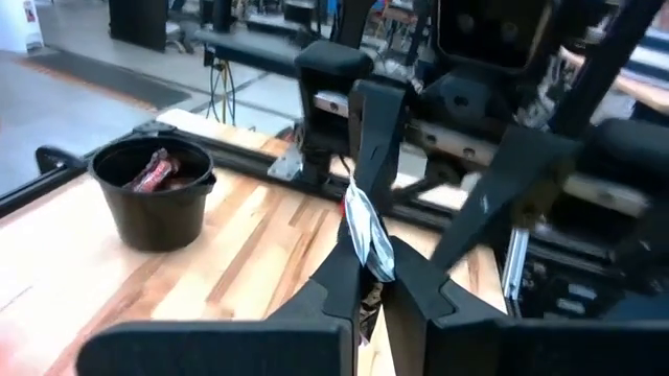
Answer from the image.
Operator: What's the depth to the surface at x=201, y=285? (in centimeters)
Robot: About 44.0 cm from the camera.
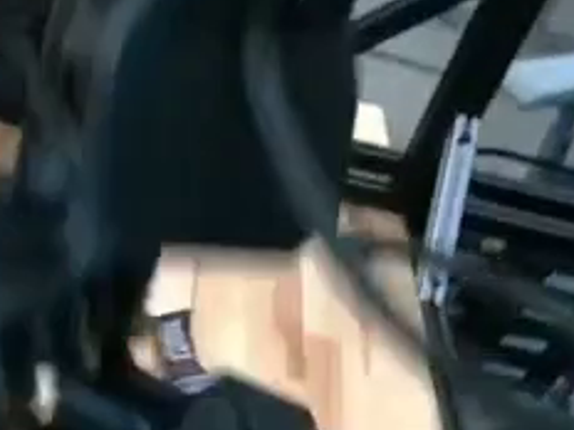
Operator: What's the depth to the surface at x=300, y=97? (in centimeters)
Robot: About 17.8 cm from the camera.
